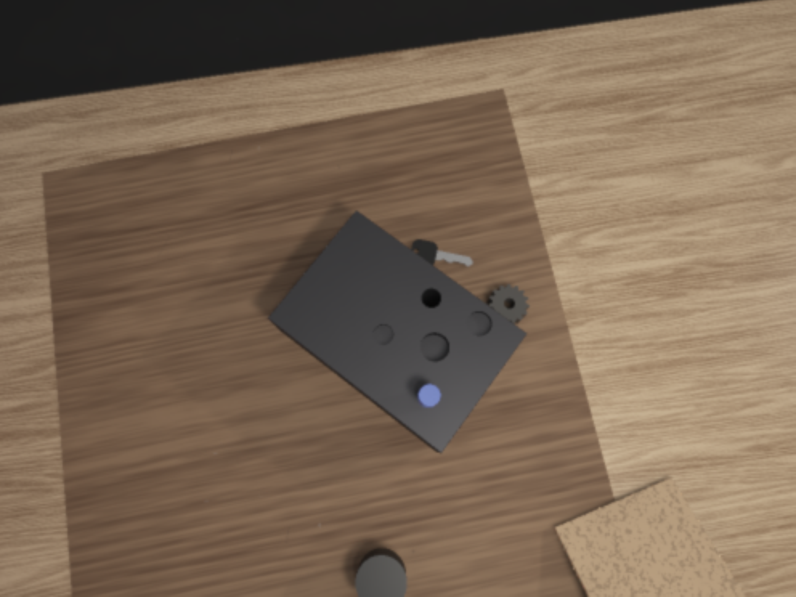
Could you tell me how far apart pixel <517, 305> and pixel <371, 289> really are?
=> 11 cm
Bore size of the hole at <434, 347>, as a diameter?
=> 2 cm
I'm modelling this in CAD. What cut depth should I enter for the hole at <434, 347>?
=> 1 cm
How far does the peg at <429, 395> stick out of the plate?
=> 2 cm
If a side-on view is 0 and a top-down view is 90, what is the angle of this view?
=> 77 deg
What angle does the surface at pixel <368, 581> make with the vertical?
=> 90 deg
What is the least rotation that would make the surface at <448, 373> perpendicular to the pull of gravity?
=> 0 deg
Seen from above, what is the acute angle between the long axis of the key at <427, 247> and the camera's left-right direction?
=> 12 deg
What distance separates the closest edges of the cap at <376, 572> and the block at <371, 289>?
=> 7 cm
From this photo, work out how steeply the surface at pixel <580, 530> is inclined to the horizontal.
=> 19 deg
